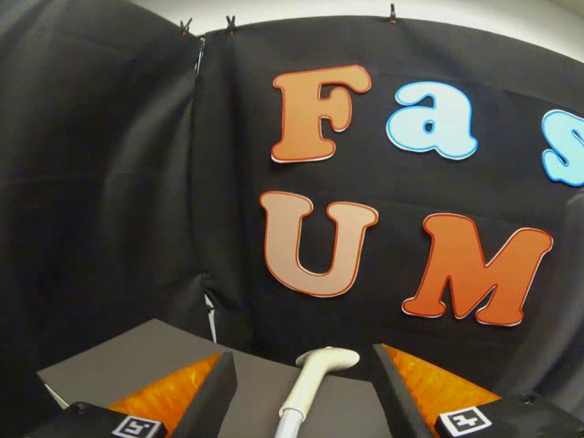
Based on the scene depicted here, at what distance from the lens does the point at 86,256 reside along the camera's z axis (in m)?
0.598

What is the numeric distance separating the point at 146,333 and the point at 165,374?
146mm

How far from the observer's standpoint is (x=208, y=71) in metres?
0.868

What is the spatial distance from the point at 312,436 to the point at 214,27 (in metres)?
1.371

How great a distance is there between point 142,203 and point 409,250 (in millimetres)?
755

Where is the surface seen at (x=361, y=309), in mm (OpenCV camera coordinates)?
(196, 293, 770)

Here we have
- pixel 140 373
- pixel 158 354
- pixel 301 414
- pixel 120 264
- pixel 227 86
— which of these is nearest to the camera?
pixel 301 414

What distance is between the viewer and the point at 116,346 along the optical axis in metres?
0.416

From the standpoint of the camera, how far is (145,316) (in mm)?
791

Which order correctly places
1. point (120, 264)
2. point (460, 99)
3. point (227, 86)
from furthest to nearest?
1. point (227, 86)
2. point (120, 264)
3. point (460, 99)

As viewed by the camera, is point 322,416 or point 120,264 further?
point 120,264

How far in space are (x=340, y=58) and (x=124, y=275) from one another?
38.12 inches

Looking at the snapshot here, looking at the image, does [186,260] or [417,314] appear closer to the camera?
[417,314]

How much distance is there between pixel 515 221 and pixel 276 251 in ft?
2.248

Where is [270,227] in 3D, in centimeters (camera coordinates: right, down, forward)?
(-6.4, 3.0, 86.8)

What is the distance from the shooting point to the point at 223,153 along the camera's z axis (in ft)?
2.939

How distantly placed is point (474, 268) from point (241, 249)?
70.8 centimetres

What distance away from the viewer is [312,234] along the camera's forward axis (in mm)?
817

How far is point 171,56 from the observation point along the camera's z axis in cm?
74.2

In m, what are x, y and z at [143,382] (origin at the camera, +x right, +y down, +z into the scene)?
(-0.233, 0.283, 0.336)

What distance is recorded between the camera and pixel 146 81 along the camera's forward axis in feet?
2.248

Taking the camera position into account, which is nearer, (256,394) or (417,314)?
(256,394)

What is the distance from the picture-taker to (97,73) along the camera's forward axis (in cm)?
50.9
